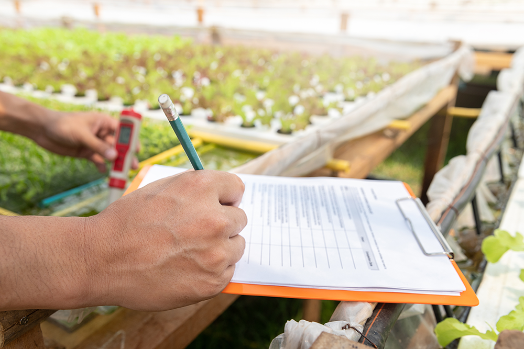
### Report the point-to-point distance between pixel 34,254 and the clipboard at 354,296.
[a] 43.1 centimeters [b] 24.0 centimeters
[b]

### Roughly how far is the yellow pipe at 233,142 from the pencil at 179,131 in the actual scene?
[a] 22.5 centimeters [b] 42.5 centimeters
[b]

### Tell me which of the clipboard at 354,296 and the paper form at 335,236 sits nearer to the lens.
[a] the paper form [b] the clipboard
[b]

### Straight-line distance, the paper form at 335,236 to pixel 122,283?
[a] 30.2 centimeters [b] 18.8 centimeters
[b]

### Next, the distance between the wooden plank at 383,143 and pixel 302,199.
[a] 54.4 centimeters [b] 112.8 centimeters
[a]

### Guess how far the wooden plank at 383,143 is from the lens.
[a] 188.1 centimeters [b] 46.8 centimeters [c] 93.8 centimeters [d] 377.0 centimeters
[c]

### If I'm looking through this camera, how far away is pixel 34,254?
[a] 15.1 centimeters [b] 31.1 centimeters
[b]

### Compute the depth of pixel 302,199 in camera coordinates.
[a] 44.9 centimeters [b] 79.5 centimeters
[a]

